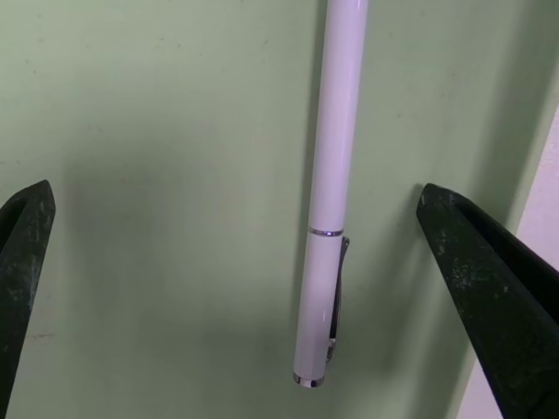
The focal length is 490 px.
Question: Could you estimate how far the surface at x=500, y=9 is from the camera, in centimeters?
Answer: 10.6 cm

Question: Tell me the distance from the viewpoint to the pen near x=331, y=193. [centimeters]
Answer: 11.2 cm

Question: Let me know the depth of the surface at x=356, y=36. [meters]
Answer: 0.101 m

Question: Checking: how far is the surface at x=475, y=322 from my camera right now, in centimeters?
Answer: 10.0 cm

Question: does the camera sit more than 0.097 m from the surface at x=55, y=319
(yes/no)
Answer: Yes

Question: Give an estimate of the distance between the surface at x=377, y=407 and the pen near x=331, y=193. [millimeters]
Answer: 66 mm

